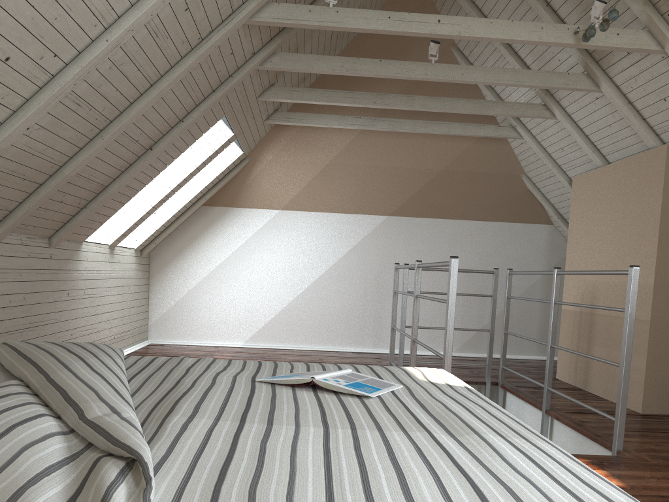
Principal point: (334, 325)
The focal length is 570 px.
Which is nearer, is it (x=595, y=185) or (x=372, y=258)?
(x=595, y=185)

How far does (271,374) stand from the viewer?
4.72ft

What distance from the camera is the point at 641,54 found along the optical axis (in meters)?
2.97

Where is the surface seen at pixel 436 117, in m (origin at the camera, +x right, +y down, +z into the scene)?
(0.84, -1.73, 4.77)

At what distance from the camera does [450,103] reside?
392cm

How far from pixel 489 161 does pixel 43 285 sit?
3.71m

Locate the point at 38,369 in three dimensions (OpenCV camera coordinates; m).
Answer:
(-0.60, 0.09, 1.17)

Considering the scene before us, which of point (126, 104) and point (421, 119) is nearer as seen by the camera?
point (126, 104)

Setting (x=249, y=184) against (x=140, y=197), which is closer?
(x=140, y=197)

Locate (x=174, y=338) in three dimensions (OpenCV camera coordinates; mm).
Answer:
(-1504, 117, 5387)

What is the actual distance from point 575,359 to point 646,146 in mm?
1509

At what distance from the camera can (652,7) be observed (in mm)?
2681

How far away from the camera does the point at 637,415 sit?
3.32 meters

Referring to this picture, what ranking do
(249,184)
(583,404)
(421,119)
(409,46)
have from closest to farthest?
(583,404)
(409,46)
(421,119)
(249,184)

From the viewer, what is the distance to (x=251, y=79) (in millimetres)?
3488

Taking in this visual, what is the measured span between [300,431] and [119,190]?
9.61ft

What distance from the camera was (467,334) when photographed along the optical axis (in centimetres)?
553

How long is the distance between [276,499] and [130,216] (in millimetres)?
3921

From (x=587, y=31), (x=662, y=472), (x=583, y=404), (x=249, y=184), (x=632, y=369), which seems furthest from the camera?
(x=249, y=184)

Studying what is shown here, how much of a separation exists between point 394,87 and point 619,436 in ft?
10.6

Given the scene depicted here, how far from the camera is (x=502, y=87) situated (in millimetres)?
4332

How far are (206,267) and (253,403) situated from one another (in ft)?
14.5

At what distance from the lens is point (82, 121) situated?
2.41 m
